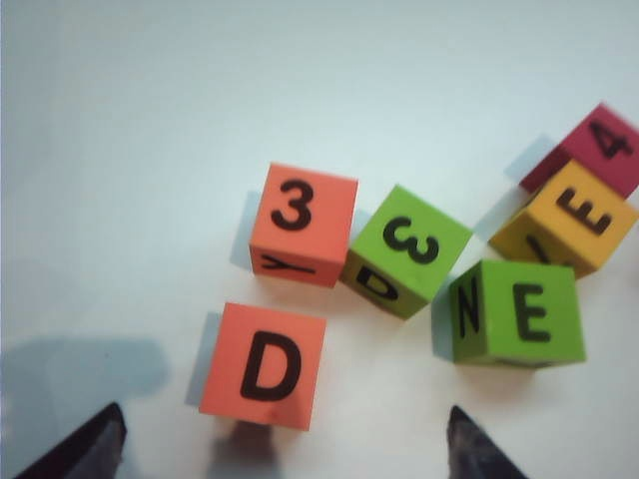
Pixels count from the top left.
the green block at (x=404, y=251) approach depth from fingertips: 0.141 m
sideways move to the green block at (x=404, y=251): right 0.048 m
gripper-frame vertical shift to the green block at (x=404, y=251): down 0.041 m
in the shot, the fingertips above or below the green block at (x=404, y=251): below
